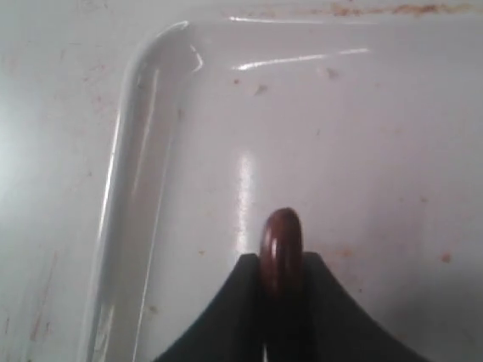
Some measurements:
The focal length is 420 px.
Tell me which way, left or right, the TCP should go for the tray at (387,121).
right
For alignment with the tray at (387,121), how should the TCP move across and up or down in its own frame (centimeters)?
3.6 right and 4.6 up
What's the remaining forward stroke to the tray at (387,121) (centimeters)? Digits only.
3.3
